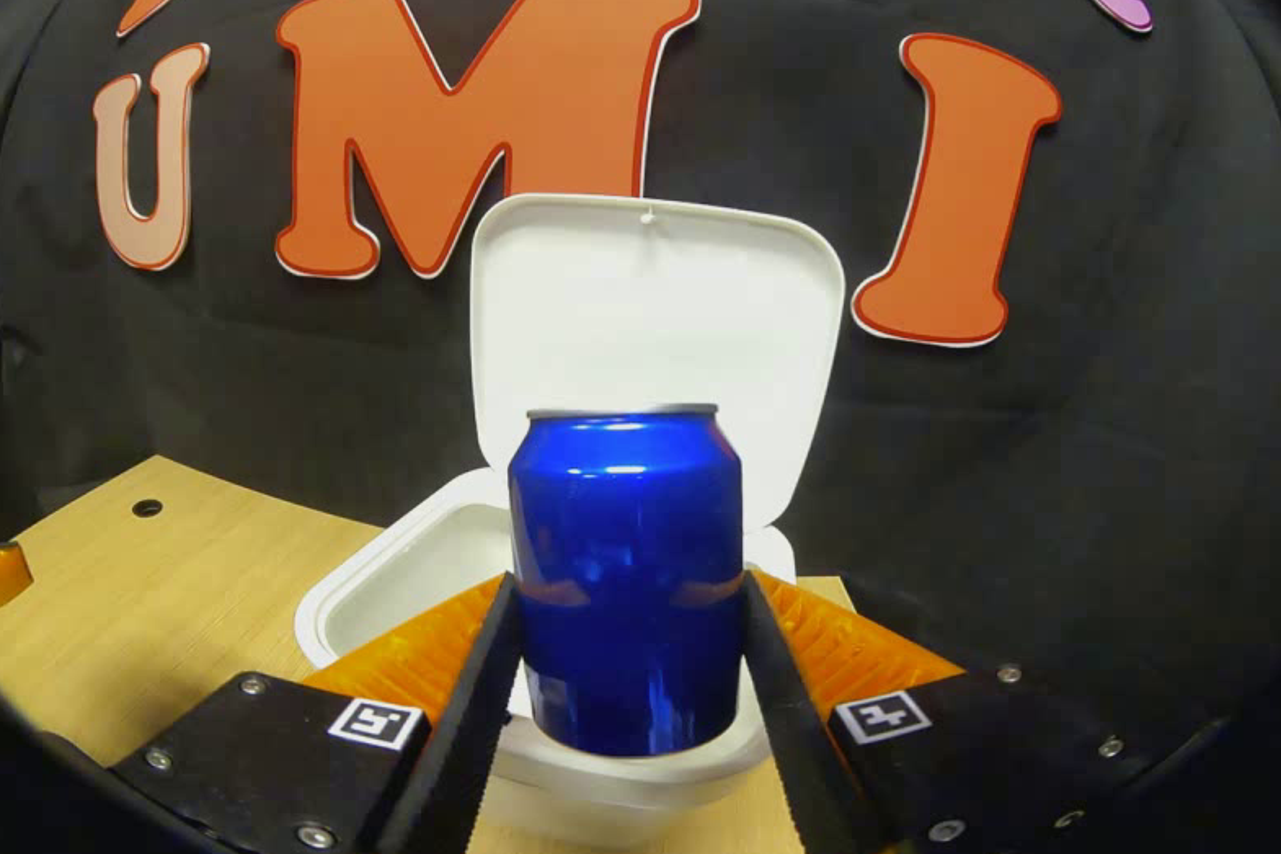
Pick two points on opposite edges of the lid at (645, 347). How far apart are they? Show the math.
Real size ≈ 18.7 cm
Endpoints: (472, 311), (825, 386)
Apparent size = √((825 − 472)² + (386 − 311)²) = 361 px
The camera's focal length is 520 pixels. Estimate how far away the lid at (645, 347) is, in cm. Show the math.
Depth = focal length × real size ÷ apparent size = 520 × 18.7 ÷ 361 = 26.9 cm
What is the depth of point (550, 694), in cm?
10.9
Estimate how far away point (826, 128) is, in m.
0.32
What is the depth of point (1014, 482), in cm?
45.5
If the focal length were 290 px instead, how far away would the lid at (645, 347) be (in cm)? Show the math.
Depth = focal length × real size ÷ apparent size = 290 × 18.7 ÷ 361 = 15.0 cm
